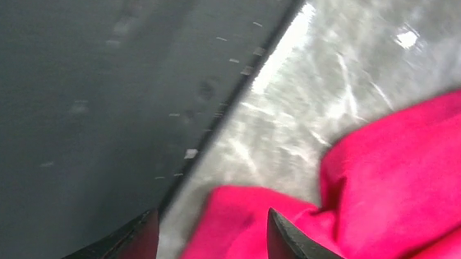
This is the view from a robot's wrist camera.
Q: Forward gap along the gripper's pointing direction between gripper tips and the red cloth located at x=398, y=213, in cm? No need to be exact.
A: It's 4 centimeters.
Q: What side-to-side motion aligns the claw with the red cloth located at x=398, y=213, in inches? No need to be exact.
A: Maybe 5 inches to the right.
